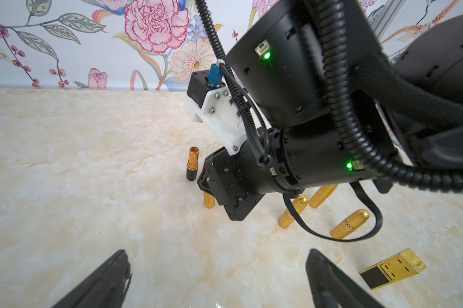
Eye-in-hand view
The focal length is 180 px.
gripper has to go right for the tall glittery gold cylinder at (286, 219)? Yes.
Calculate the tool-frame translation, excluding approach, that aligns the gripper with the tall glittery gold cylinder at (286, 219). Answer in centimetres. 11 centimetres right / 13 centimetres down.
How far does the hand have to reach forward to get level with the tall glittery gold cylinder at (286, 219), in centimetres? 16 centimetres.
